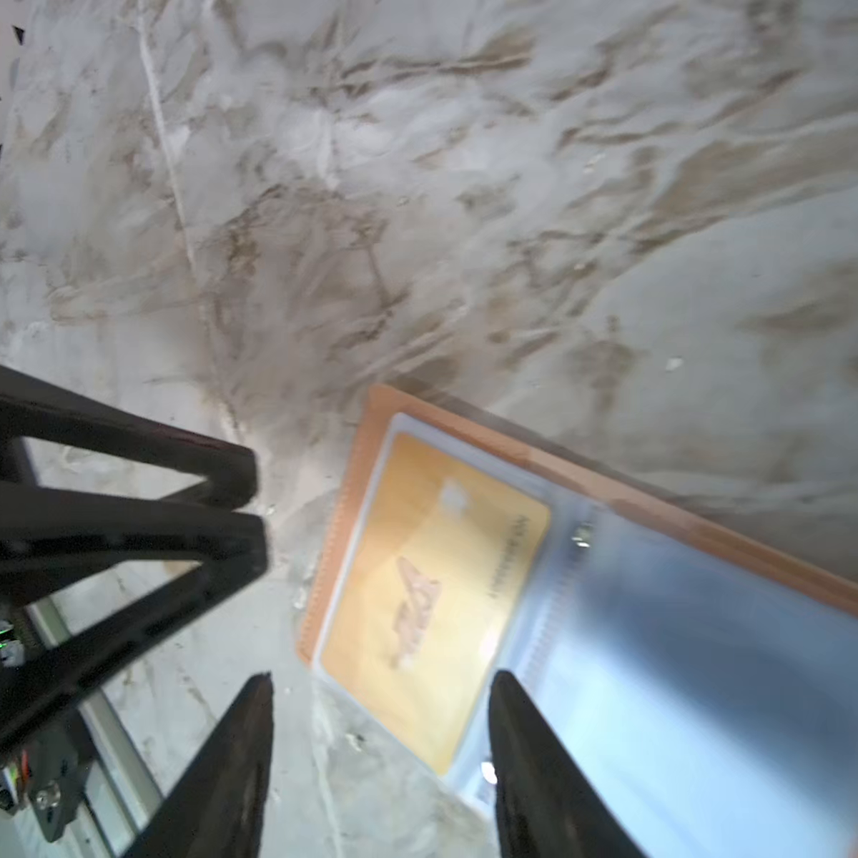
What's the span of the gold card along its longest direction?
[A] 85 millimetres
[B] 250 millimetres
[C] 146 millimetres
[D] 50 millimetres

A

Measured side to side, is the gold card larger than 26 millimetres?
[A] Yes
[B] No

A

